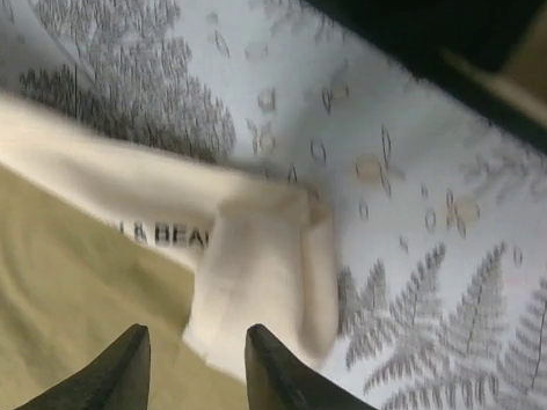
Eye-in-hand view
1. Quick one: fingertip distance to the olive fabric @ <19, 283> (cm)? Leave out the unit.
13.6
